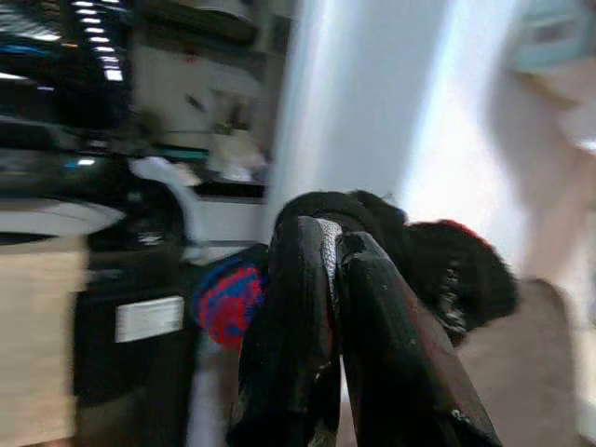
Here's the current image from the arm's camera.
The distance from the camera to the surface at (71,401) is 393 mm.
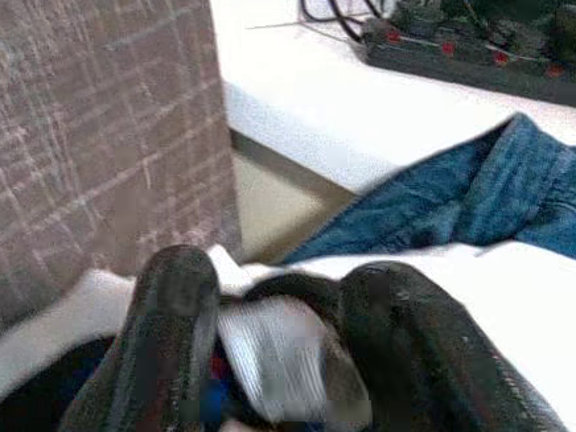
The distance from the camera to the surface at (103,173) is 291 mm.
